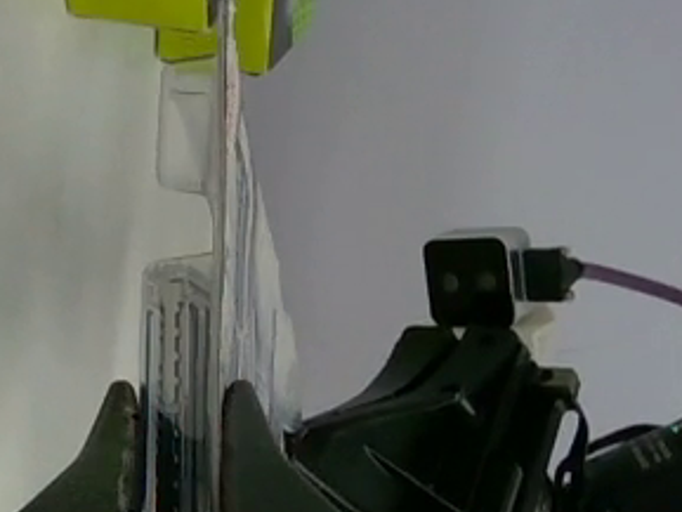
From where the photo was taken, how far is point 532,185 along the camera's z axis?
664 mm

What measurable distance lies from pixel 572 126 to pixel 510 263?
27.3 cm

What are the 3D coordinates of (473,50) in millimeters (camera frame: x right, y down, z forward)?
(86, -137, 643)

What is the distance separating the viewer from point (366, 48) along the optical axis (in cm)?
65.1

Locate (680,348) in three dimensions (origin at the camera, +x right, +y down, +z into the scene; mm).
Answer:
(233, 65, 684)

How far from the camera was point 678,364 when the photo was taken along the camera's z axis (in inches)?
27.07

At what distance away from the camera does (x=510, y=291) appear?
1.329 feet

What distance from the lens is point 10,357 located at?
33.1 cm

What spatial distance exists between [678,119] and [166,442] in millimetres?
578

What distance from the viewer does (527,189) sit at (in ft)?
2.184

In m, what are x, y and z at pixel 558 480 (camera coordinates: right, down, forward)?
(0.090, 0.095, 0.403)

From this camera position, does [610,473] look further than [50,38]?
Yes

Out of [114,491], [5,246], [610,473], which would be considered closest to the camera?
[114,491]

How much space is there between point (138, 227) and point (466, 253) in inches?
6.26

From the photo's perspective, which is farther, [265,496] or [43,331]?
[43,331]

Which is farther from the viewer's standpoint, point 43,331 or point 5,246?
point 43,331

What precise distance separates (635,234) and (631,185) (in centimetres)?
3.5

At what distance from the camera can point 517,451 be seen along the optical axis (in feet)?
1.191

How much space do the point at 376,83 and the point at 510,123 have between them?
3.72 inches

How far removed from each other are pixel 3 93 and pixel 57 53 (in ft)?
0.138

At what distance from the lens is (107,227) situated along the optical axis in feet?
1.341

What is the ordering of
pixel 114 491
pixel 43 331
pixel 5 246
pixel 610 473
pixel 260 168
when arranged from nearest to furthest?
1. pixel 114 491
2. pixel 5 246
3. pixel 43 331
4. pixel 610 473
5. pixel 260 168

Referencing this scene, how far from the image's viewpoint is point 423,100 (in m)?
0.657
